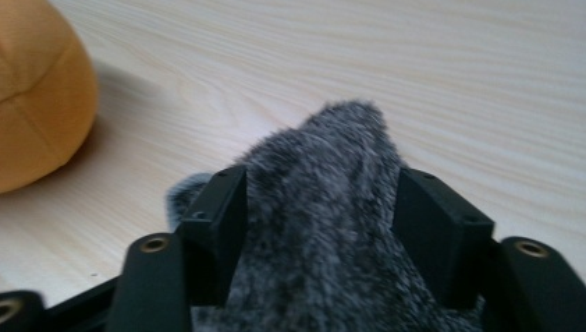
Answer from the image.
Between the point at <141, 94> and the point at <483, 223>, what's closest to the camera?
point at <483, 223>
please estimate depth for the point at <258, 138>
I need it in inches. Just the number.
7.0
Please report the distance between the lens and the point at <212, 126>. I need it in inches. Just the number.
7.3
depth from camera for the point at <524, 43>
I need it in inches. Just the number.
8.4
